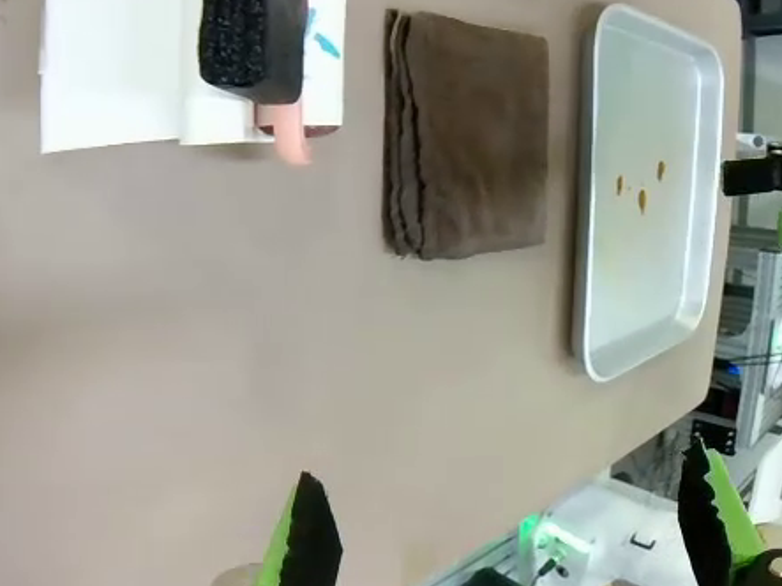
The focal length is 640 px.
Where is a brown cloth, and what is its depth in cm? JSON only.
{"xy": [465, 83], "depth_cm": 42.6}
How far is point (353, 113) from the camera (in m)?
0.371
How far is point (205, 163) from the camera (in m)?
0.306
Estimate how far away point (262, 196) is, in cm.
33.6
